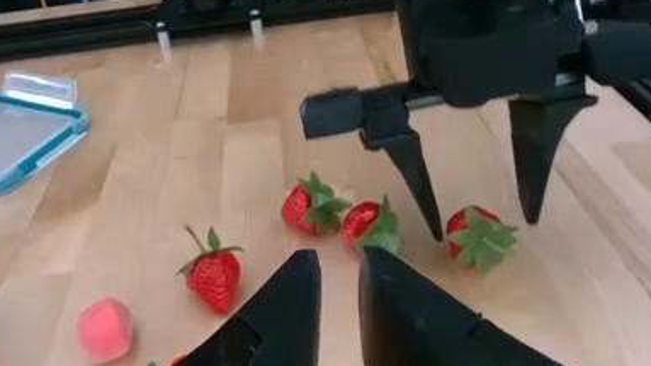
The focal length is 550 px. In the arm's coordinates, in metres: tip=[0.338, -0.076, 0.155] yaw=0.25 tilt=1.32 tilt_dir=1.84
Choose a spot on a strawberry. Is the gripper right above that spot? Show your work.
Strawberry: at (313, 206)
Where the gripper would land: below the picture
Gap right in the picture: about -0.006 m
Gap up in the picture: about 0.191 m
Picture right, in the arm's axes = (cos(yaw), sin(yaw)) = (cos(0.25), sin(0.25)) = (0.969, 0.247)
Picture up, in the arm's axes = (-sin(yaw), cos(yaw)) = (-0.247, 0.969)
Move = gap right * picture right + gap up * picture up = -0.006 * (0.969, 0.247) + 0.191 * (-0.247, 0.969) = (-0.053, 0.184) m
Target = tip + move = (0.338, -0.076) + (-0.053, 0.184) = (0.285, 0.108) m
Distance to move = sqrt((-0.053)^2 + 0.184^2) = 0.191 m
Lined up (within 0.02 m)? 0.191 >= 0.02, so no
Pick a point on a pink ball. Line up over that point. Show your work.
Pink ball: at (106, 329)
Where the gripper would land: below the picture
Gap right in the picture: about -0.117 m
Gap up in the picture: about 0.112 m
Picture right, in the arm's axes = (cos(yaw), sin(yaw)) = (cos(0.25), sin(0.25)) = (0.969, 0.247)
Picture up, in the arm's axes = (-sin(yaw), cos(yaw)) = (-0.247, 0.969)
Move = gap right * picture right + gap up * picture up = -0.117 * (0.969, 0.247) + 0.112 * (-0.247, 0.969) = (-0.141, 0.080) m
Target = tip + move = (0.338, -0.076) + (-0.141, 0.080) = (0.197, 0.004) m
Distance to move = sqrt((-0.141)^2 + 0.080^2) = 0.162 m
Lined up already (within 0.02 m)? 0.162 >= 0.02, so no
